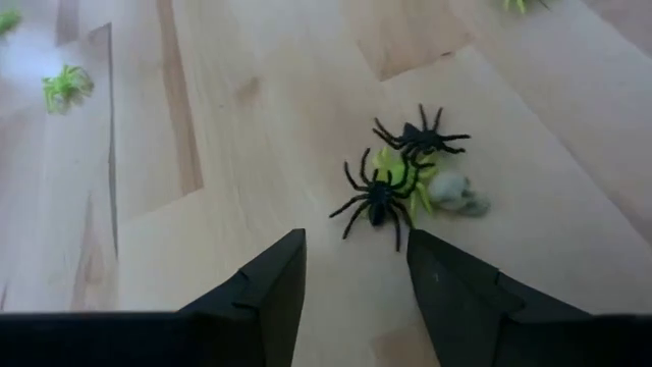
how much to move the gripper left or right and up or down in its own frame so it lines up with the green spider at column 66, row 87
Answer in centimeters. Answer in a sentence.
The alignment correction needed for the green spider at column 66, row 87 in gripper coordinates is 16.6 cm left and 4.5 cm up.

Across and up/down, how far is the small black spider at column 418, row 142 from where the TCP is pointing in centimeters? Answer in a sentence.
The sideways and vertical offset from the gripper's axis to the small black spider at column 418, row 142 is 2.3 cm right and 2.9 cm up.

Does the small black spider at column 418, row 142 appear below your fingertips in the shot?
No.

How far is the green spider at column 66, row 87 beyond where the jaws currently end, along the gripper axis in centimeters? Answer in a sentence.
Along the gripper's pointing direction, the green spider at column 66, row 87 lies ahead of the fingertips by 10.5 cm.

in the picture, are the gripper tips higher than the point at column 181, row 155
No.

